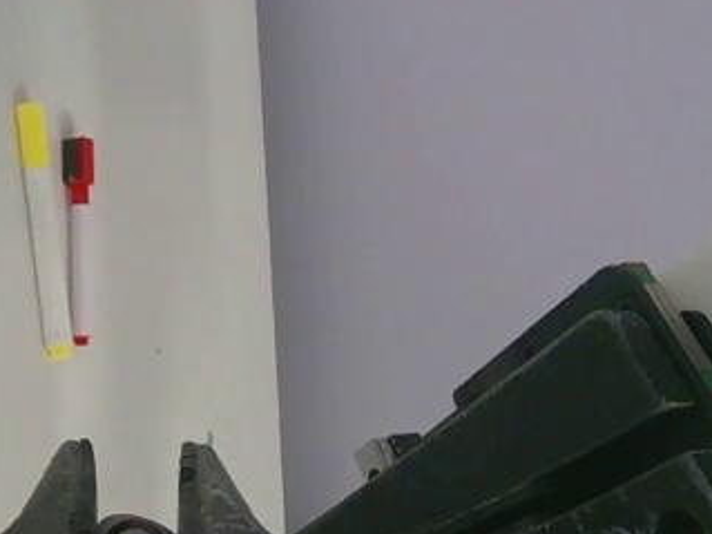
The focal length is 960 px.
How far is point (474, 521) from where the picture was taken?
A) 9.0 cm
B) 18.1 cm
B)
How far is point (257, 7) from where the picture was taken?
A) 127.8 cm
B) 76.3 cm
B)
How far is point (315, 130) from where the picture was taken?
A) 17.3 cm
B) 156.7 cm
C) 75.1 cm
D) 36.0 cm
C)
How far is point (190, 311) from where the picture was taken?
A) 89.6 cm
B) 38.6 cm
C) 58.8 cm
C)
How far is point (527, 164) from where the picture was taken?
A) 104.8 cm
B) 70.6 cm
B)
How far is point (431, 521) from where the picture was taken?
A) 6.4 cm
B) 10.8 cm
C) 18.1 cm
C)
